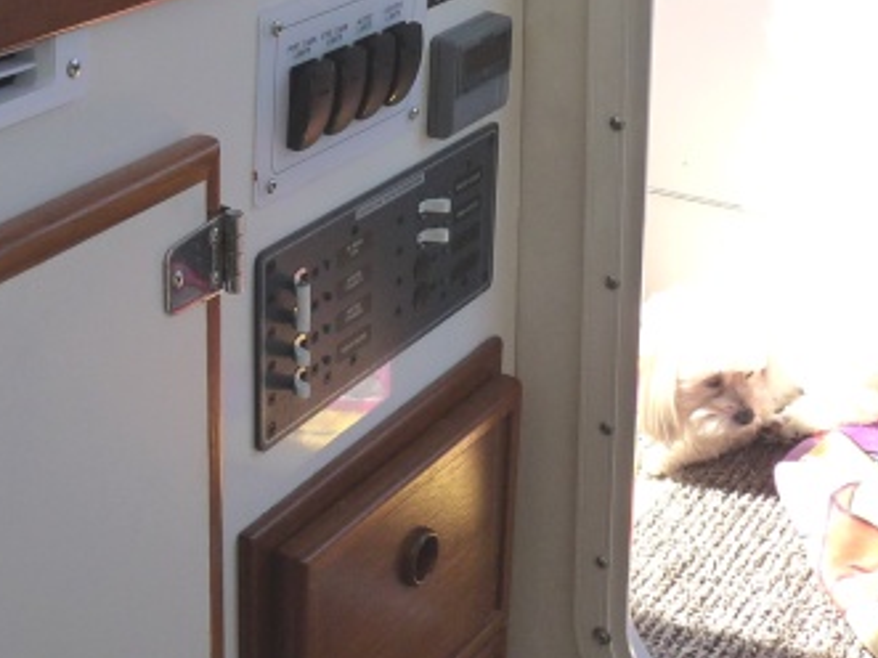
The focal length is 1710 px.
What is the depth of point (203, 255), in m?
0.850
